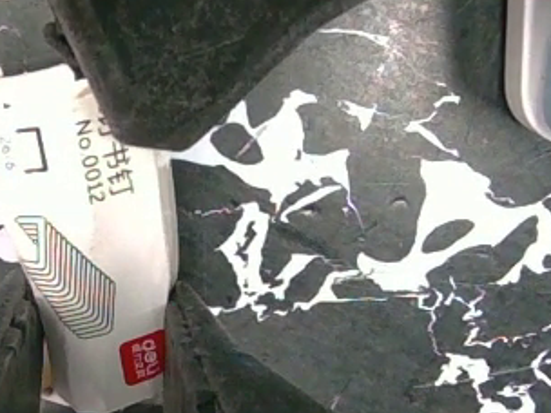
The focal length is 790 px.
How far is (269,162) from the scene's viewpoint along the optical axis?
14.7 cm

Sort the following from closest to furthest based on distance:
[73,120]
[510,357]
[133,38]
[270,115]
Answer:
[133,38] → [73,120] → [270,115] → [510,357]

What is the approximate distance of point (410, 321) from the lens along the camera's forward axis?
0.524 ft

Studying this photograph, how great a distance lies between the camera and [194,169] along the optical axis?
0.145 m

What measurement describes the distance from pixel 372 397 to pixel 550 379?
34 millimetres

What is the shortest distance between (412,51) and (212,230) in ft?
0.156

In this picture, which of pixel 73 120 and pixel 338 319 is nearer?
pixel 73 120

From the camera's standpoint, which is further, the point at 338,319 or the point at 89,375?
the point at 338,319

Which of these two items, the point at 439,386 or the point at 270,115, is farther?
the point at 439,386

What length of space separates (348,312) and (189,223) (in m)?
0.036

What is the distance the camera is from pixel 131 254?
0.400 ft

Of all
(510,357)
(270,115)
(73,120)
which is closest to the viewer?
(73,120)

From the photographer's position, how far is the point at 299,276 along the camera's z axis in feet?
0.506

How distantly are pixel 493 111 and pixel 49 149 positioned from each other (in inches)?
3.17

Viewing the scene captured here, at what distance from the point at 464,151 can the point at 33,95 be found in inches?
3.12

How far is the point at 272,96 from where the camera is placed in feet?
0.469

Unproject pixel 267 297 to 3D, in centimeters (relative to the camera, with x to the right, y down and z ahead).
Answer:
(-0.2, 1.8, 15.5)

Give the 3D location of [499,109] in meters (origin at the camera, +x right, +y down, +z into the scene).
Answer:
(0.038, -0.017, 0.149)

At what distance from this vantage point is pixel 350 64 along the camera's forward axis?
0.143 m

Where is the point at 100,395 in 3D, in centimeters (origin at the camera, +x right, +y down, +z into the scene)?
(-2.9, 3.1, 12.7)

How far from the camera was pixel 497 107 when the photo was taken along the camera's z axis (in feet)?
0.490

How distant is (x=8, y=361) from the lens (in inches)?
3.73
